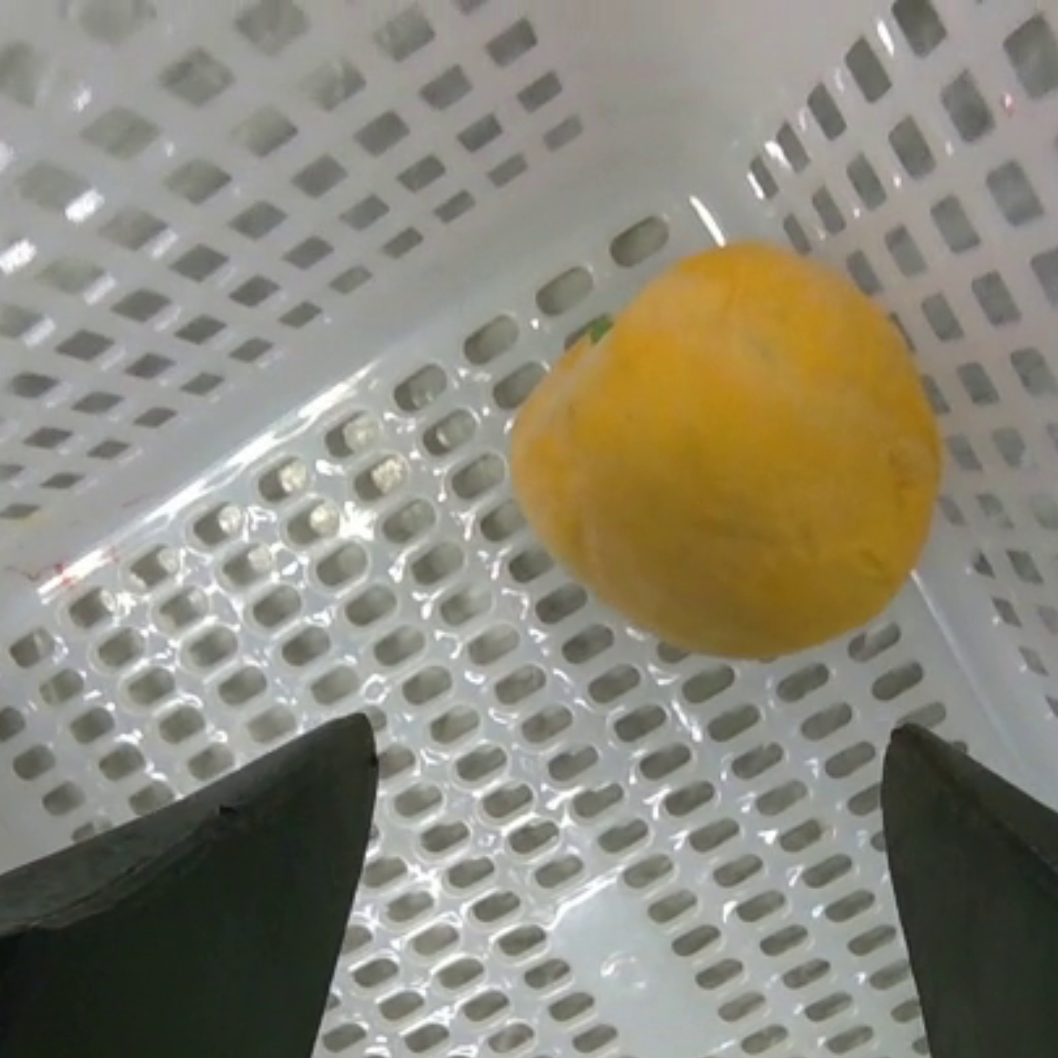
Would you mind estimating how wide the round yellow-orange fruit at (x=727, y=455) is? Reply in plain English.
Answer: Edge to edge, the round yellow-orange fruit at (x=727, y=455) spans 5.6 centimetres.
